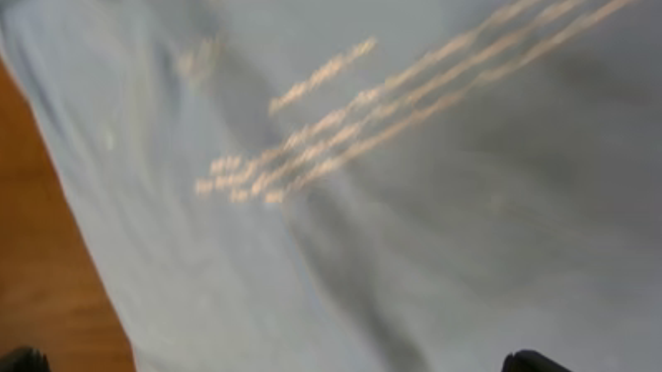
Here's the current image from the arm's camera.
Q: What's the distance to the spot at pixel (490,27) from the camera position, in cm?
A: Around 20.3 cm.
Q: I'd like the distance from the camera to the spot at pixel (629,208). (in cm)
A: Around 20.9 cm.
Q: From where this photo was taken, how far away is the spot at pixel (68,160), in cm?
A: Close to 30.5 cm.
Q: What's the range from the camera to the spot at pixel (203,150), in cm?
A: Close to 26.8 cm.
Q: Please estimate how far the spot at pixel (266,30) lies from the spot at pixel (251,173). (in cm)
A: Just about 6.9 cm.
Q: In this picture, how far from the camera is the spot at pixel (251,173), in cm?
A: 26.3 cm.
